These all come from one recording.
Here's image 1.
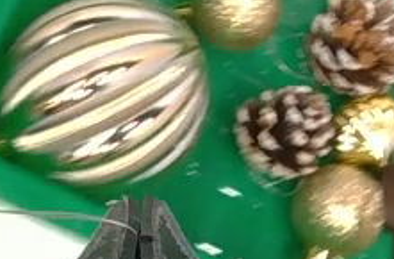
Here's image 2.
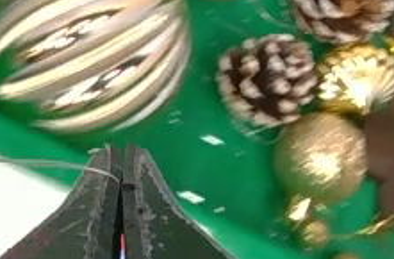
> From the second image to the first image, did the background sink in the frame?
Yes
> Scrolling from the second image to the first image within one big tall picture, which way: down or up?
Up
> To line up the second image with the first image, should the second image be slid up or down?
Down
